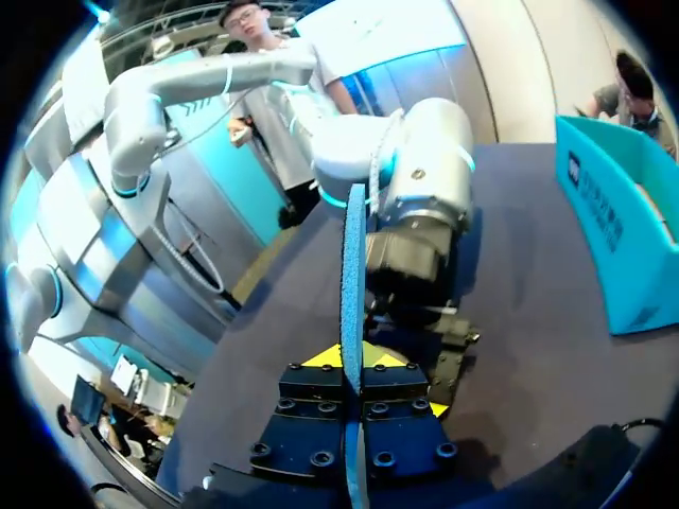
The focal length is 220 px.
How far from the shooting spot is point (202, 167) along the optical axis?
176.5cm

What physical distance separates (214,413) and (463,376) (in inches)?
15.40

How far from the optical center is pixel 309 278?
0.418 meters

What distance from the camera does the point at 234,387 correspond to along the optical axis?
0.293 meters

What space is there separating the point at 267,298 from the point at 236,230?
6.947 feet

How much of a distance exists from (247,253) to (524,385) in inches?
101.17

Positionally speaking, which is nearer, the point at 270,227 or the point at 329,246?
the point at 329,246

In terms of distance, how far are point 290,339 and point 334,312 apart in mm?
86

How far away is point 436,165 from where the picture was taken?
7.65 inches

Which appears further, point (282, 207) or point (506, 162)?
point (282, 207)

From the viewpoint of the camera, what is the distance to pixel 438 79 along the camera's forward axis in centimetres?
116.8

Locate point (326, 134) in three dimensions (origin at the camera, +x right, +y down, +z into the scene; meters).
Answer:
(-0.036, -0.161, 0.251)

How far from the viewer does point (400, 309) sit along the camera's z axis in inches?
7.39

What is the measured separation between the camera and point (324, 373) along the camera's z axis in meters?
0.080

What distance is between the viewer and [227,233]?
82.57 inches

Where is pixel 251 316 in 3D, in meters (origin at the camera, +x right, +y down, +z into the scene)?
(-0.207, 0.113, 0.409)

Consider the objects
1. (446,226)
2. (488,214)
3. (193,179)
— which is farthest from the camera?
(193,179)
